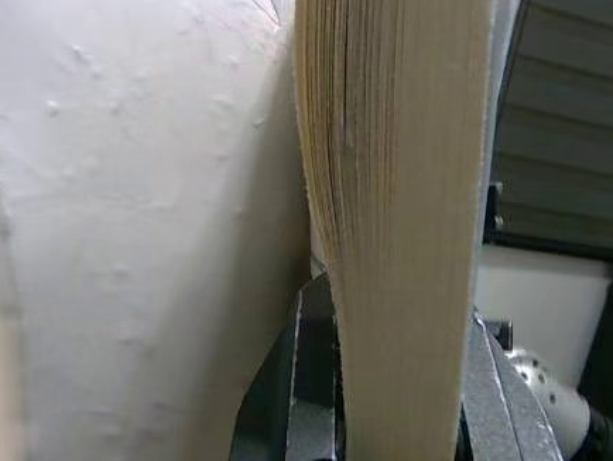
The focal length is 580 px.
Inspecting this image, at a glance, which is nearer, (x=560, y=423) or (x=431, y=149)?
(x=431, y=149)

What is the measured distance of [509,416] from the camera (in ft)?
0.224

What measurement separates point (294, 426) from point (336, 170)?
29mm

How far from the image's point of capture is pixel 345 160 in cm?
6.2

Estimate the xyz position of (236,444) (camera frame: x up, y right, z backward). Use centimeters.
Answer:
(-2.4, -0.8, -6.6)

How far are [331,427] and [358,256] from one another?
0.065 ft

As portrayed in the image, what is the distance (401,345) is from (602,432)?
36.0 cm

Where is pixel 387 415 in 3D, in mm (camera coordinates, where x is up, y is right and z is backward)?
(-20, 9, -63)

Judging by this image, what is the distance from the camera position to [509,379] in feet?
0.243

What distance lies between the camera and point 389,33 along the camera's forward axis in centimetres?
5.9

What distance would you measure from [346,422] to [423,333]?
0.015 metres

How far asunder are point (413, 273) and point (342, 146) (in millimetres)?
15

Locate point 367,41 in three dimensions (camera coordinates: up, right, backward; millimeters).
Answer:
(20, 6, -60)

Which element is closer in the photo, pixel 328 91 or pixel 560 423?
pixel 328 91

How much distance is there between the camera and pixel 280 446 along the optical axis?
64 millimetres

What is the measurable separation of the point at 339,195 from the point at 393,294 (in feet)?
0.040

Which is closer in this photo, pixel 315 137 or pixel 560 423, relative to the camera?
pixel 315 137

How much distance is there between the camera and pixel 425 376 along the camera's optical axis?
0.061m

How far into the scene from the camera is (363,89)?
0.200 ft

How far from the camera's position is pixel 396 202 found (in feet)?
0.198

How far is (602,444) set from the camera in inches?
13.86
